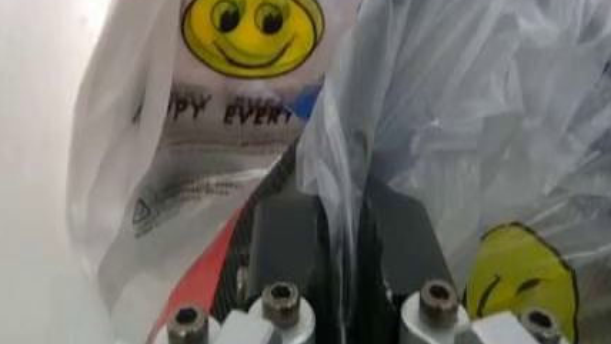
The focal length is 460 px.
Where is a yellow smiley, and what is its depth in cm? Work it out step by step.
Pixel: (254, 24)
Edge pixels: (183, 23), (323, 23)
Size in the image = 323 - 183 = 140 px
Real size ≈ 11.2 cm
Distance = focal length · real size / size in the image = 460 · 11.2 / 140 = 36.8 cm
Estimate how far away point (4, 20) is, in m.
0.319
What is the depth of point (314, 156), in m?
0.125
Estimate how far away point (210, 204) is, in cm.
43.7
